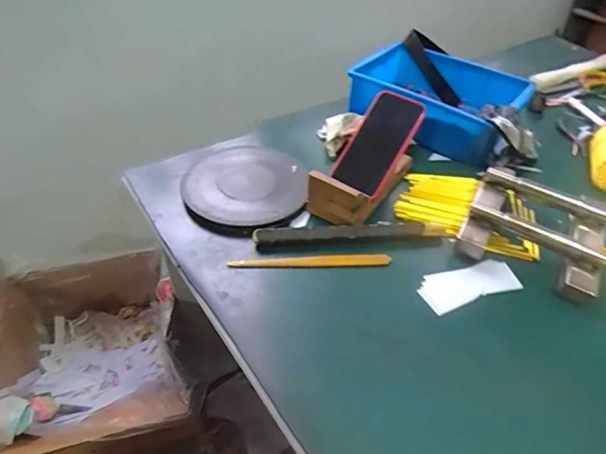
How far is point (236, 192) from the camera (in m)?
0.673
